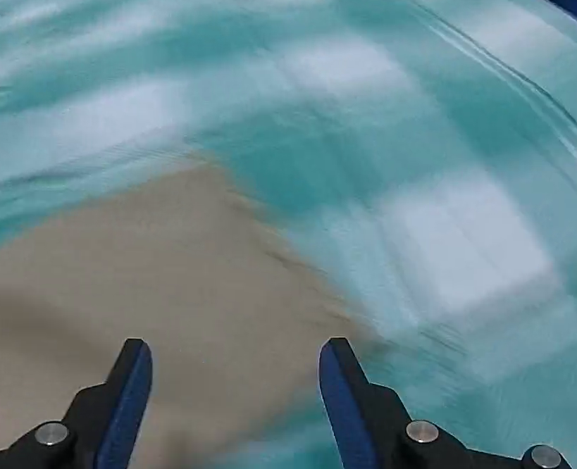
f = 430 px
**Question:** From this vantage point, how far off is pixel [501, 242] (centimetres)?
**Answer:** 21.8

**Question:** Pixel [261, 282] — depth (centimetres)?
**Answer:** 20.5

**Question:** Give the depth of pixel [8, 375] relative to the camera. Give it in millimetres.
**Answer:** 172

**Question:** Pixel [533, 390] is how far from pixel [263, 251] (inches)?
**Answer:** 6.0

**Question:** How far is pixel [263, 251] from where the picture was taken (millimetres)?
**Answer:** 216

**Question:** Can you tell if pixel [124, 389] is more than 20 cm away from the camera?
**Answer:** No

